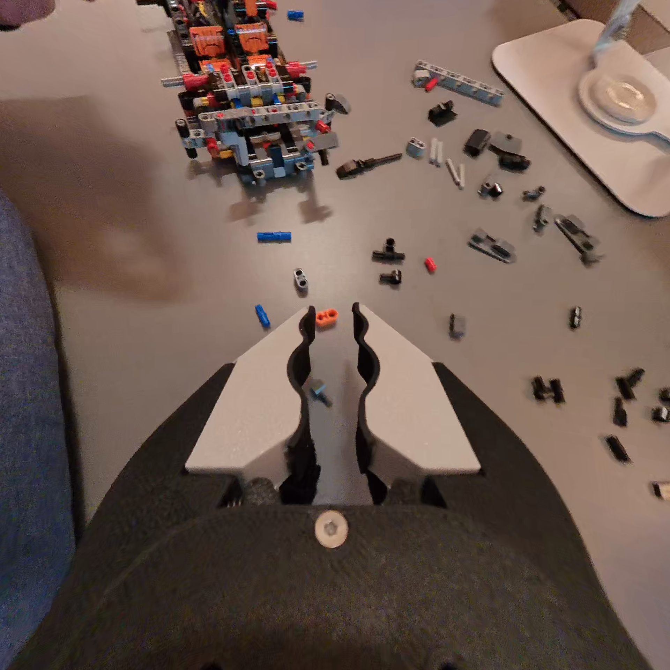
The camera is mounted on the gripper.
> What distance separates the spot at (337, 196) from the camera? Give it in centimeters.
21.9 centimeters
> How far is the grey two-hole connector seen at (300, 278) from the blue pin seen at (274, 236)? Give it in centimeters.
3.9 centimeters
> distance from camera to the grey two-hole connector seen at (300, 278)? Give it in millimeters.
189 millimeters
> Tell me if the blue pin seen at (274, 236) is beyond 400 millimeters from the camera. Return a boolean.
false
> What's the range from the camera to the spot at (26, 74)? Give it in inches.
8.8 inches
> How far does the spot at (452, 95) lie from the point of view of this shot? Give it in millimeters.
263 millimeters
